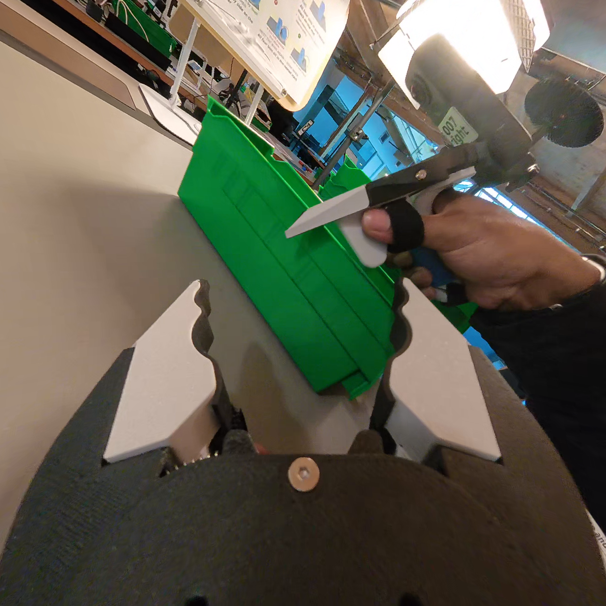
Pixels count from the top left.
[request] For this image, determine the depth of the point at (408, 83).
[1] 31.5 cm
[2] 21.1 cm
[reply] [2] 21.1 cm
[request] For this image, determine the depth of the point at (346, 321).
[1] 19.3 cm
[2] 34.1 cm
[3] 10.9 cm
[4] 60.3 cm
[reply] [1] 19.3 cm
[request] For this image, determine the depth of the point at (201, 118).
[1] 164.8 cm
[2] 362.2 cm
[reply] [1] 164.8 cm
[request] For this image, determine the depth of the point at (46, 267).
[1] 4.7 cm
[2] 2.7 cm
[3] 14.2 cm
[4] 8.1 cm
[reply] [3] 14.2 cm
[request] For this image, determine the depth of the point at (458, 131).
[1] 7.9 cm
[2] 12.7 cm
[3] 4.9 cm
[4] 20.3 cm
[reply] [4] 20.3 cm
[request] For this image, determine the depth of the point at (514, 380).
[1] 100.3 cm
[2] 761.1 cm
[3] 197.1 cm
[4] 387.3 cm
[reply] [1] 100.3 cm
